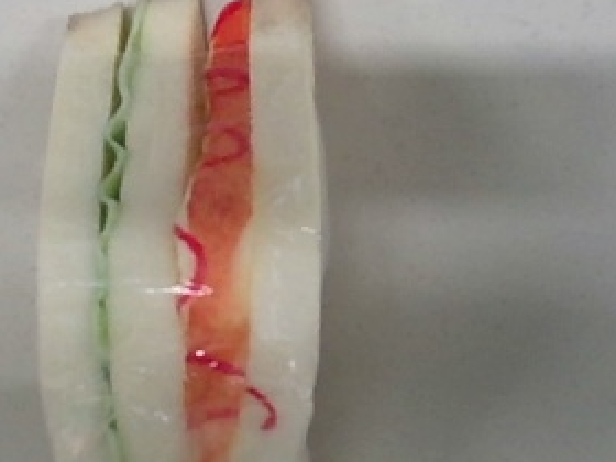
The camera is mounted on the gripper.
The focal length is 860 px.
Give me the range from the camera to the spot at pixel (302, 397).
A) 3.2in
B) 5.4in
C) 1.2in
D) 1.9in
B)
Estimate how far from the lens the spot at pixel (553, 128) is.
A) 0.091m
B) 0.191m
B)
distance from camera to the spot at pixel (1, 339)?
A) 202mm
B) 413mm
A)
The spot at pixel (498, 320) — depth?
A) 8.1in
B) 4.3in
A)
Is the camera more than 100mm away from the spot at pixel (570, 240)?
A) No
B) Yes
B)
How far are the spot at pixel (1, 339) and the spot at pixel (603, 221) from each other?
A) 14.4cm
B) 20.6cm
A)
